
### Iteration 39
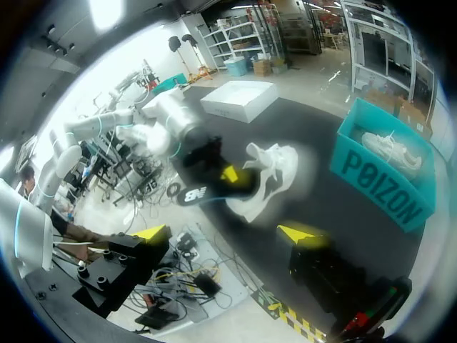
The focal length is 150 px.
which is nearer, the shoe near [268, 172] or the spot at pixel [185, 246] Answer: shoe near [268, 172]

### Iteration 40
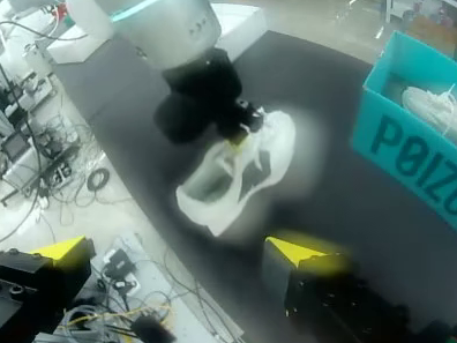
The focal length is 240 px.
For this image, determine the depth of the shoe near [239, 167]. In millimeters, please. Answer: 403
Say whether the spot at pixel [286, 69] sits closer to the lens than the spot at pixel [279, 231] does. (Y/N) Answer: N
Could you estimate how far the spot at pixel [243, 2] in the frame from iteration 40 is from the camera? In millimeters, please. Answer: 2659

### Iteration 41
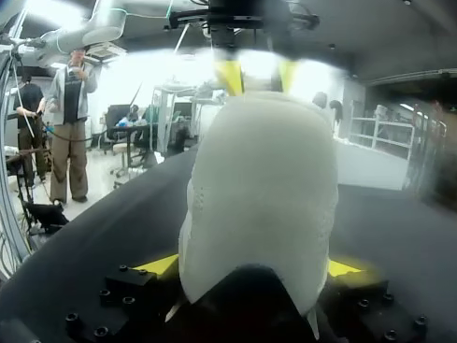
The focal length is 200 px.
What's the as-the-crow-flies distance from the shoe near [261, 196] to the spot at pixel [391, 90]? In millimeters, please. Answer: 5630
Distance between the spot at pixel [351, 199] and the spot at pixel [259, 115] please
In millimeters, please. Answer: 340
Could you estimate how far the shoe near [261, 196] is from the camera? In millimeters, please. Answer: 69

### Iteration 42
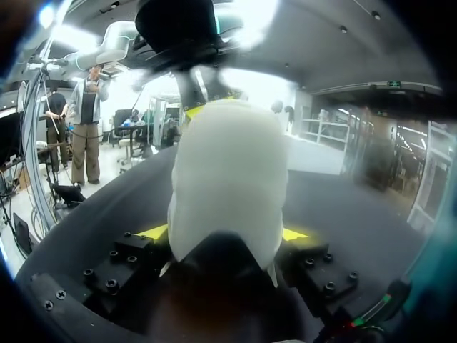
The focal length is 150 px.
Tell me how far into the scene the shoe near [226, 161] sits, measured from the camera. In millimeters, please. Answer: 68
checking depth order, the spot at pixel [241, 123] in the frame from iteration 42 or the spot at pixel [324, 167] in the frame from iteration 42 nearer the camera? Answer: spot at pixel [241, 123] in the frame from iteration 42
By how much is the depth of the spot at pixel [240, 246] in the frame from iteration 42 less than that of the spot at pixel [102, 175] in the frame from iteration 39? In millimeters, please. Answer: 2683
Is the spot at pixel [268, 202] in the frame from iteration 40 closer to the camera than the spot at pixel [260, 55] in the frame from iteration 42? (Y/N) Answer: Y
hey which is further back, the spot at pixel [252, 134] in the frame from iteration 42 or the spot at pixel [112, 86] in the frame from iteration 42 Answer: spot at pixel [112, 86] in the frame from iteration 42
